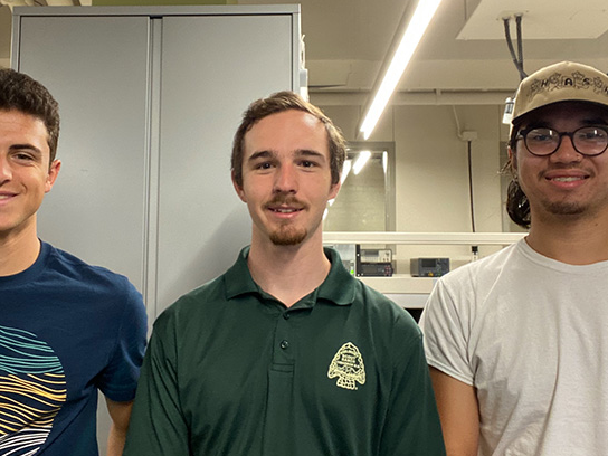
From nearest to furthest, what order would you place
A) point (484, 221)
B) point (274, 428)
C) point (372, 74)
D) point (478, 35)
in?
point (274, 428), point (478, 35), point (372, 74), point (484, 221)

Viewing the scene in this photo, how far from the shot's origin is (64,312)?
1.25 meters

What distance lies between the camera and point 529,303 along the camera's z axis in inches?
50.7

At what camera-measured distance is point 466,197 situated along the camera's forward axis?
658 centimetres

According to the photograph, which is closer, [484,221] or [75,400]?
[75,400]

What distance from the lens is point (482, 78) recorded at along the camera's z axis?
5607 mm

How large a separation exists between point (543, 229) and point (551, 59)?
420 centimetres

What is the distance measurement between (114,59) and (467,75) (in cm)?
410

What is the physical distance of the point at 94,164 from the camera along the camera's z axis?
1.98 m

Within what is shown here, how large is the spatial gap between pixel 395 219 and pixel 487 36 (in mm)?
3272

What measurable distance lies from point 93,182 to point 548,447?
1510mm

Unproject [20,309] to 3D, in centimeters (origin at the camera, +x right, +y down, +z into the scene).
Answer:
(-58, 17, 122)

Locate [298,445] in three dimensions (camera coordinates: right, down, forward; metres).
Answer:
(-0.01, 0.40, 1.10)

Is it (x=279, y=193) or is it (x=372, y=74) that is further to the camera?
(x=372, y=74)

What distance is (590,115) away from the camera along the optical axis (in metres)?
1.33

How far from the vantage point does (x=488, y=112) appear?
6695mm

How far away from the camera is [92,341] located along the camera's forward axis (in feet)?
4.11

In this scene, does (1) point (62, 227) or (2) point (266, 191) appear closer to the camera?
(2) point (266, 191)

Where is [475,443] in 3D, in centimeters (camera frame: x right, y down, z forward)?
(35, 44, 126)

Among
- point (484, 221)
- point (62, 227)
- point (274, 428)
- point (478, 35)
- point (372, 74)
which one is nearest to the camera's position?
point (274, 428)

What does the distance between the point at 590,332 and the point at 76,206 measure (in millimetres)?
1521

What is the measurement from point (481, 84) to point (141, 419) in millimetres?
5270

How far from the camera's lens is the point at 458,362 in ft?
4.22
